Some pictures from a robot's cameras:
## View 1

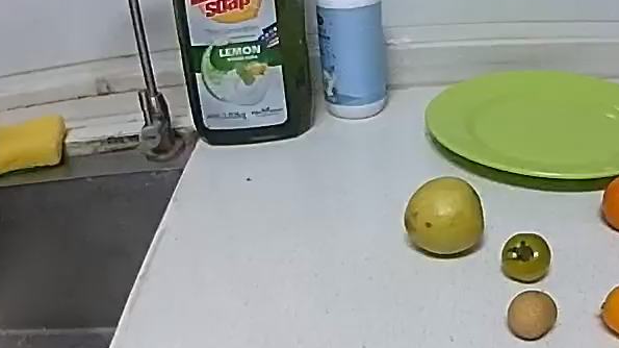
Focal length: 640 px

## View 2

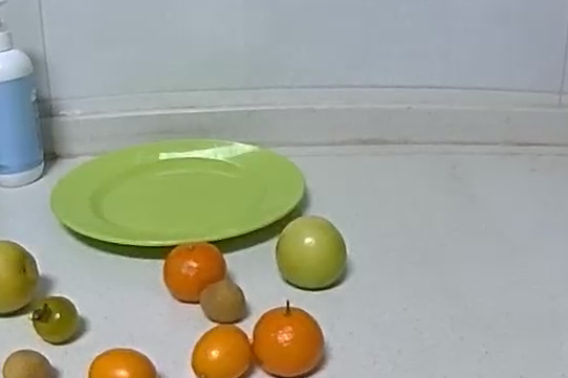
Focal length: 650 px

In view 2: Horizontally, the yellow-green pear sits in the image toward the left.
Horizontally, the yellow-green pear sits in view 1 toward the right.
